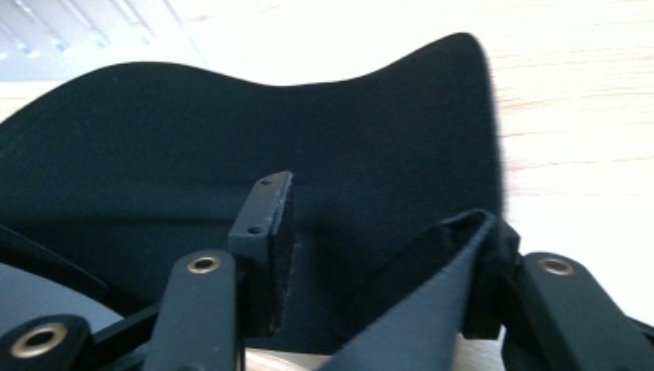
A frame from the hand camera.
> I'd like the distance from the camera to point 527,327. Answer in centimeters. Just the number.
6.5
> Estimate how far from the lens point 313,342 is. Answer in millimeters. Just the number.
111
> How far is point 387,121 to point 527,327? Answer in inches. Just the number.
4.6
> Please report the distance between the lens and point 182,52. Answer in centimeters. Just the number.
21.6
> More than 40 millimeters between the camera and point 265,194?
Yes.
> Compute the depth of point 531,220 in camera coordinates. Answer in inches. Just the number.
5.2
